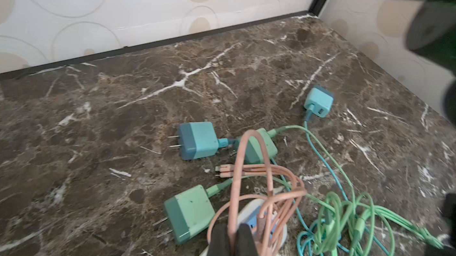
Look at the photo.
<question>Turn the image upside down: which of the green charger @ (189, 213) or the teal charger @ (197, 141) would now appear lower?
Options: the green charger | the teal charger</question>
<answer>the teal charger</answer>
<question>Going from the top of the image toward the bottom, which do you get to later: the green charger @ (189, 213) or the teal charger @ (197, 141)?
Options: the teal charger | the green charger</question>
<answer>the green charger</answer>
